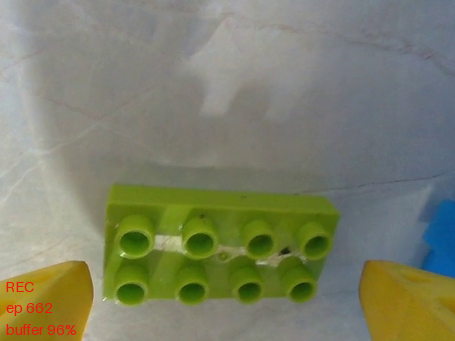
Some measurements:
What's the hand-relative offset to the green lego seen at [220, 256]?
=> Left by 0.1 centimeters, up by 0.7 centimeters, forward by 0.2 centimeters.
